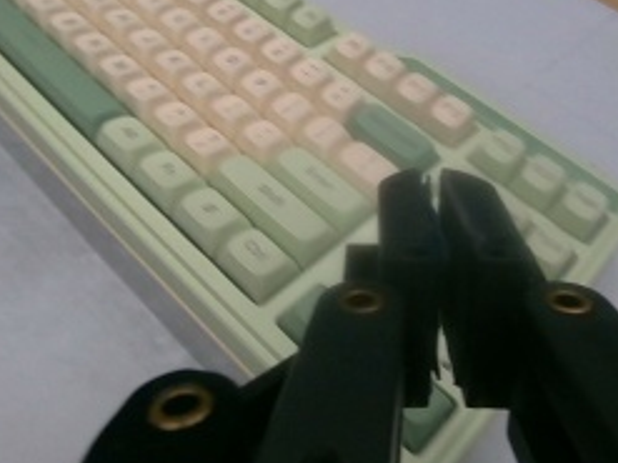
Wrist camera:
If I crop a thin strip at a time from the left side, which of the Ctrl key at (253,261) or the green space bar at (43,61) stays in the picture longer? the Ctrl key
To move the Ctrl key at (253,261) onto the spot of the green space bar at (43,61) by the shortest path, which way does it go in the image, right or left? left
